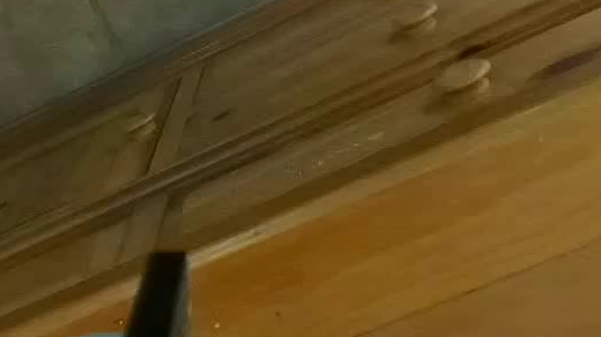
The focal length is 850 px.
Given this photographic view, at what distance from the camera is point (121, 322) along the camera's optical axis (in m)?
0.489

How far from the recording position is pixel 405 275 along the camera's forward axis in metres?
0.476

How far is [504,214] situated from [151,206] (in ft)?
1.171

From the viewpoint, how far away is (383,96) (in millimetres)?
706

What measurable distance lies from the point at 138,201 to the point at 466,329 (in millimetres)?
364

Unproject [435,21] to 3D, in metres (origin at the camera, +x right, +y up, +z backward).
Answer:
(0.131, 0.144, -0.837)

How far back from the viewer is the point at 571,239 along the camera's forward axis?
0.476 m

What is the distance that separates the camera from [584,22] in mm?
656

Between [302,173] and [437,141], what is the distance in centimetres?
18.6

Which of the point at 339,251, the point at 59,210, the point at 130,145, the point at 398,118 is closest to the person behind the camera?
the point at 339,251

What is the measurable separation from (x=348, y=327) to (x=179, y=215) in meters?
0.237

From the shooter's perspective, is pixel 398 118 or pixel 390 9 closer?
pixel 398 118

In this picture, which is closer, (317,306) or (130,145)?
(317,306)

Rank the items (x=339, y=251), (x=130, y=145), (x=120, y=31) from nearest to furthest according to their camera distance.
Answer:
1. (x=339, y=251)
2. (x=130, y=145)
3. (x=120, y=31)

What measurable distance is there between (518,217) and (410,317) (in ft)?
0.272

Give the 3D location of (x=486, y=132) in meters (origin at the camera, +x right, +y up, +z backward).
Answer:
(0.099, 0.019, -0.458)

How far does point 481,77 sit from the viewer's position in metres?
0.633

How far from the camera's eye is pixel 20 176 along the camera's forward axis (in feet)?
3.472

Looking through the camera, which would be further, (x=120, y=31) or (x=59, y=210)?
(x=120, y=31)

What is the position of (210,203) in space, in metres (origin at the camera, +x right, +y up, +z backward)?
(-0.072, -0.028, -0.673)

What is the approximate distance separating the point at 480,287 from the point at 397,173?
0.085m

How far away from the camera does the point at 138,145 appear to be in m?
0.926

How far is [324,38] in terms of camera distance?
0.967m
